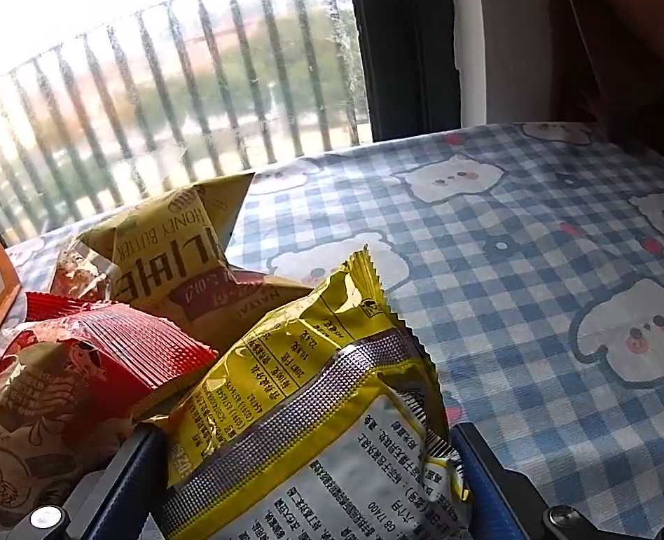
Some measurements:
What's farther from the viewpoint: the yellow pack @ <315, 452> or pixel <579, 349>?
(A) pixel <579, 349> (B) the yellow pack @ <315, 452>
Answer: A
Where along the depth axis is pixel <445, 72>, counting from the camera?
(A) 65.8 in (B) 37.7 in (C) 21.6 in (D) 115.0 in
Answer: C
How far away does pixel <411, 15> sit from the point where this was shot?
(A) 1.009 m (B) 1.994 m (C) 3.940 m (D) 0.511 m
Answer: D
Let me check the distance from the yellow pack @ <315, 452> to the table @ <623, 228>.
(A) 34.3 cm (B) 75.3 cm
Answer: A
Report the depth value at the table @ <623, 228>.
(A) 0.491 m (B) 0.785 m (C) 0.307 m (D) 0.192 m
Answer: C
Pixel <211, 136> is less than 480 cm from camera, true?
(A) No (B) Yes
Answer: B
